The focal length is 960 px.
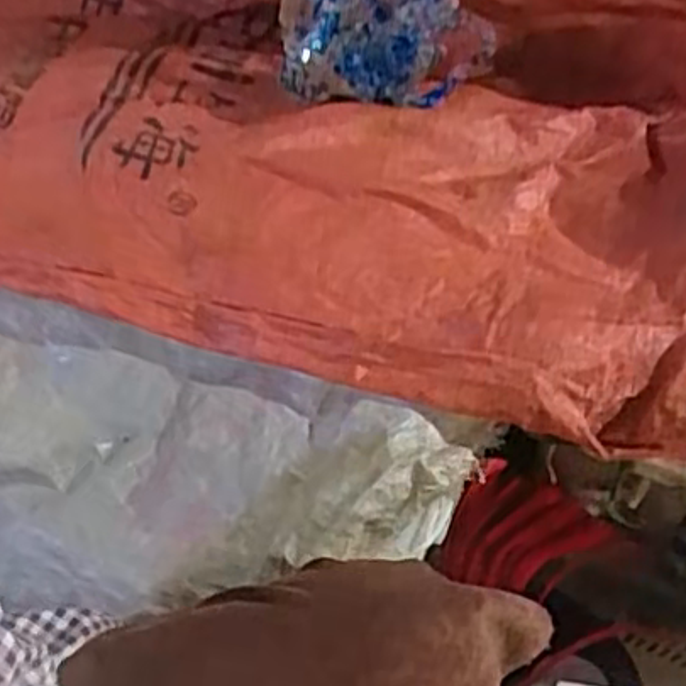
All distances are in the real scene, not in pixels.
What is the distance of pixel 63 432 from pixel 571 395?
0.343 metres

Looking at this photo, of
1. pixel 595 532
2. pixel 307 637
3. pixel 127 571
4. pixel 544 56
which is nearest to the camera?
pixel 307 637

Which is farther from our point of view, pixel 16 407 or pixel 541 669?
pixel 541 669

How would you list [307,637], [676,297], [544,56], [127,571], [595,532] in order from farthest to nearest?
[544,56], [595,532], [676,297], [127,571], [307,637]

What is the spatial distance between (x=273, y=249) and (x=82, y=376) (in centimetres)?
16.2

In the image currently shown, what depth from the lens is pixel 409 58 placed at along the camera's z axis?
2.532ft

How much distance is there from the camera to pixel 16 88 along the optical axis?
2.504 feet

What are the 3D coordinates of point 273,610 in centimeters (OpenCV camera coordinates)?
(-3.4, 13.1, 45.5)

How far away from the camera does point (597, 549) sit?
0.808 metres

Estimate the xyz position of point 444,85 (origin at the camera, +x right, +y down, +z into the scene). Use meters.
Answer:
(0.079, -0.204, 0.807)

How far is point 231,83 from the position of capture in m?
0.776

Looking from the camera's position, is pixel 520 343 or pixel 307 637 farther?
pixel 520 343

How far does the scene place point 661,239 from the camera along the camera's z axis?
76.1 cm

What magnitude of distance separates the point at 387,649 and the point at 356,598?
0.028 meters

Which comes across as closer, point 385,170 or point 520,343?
point 520,343

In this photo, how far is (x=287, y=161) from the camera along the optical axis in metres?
0.705

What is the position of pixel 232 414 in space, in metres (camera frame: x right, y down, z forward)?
(-0.076, 0.049, 0.649)

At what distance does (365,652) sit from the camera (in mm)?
436

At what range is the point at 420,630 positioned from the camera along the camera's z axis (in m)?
0.451

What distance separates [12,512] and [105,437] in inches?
3.20

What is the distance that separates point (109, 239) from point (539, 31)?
0.431 m

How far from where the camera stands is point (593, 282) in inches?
28.92

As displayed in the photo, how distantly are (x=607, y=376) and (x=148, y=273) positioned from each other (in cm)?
31.5
